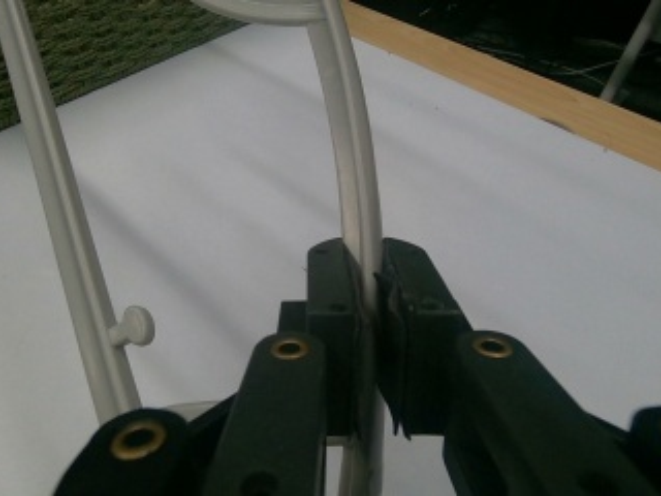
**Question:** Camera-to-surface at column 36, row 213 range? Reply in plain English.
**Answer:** The surface at column 36, row 213 lies at roughly 27.5 centimetres from the camera.

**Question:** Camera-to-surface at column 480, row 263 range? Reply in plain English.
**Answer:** The surface at column 480, row 263 lies at roughly 26.2 centimetres from the camera.

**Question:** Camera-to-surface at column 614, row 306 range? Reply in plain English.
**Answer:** The surface at column 614, row 306 lies at roughly 24.7 centimetres from the camera.

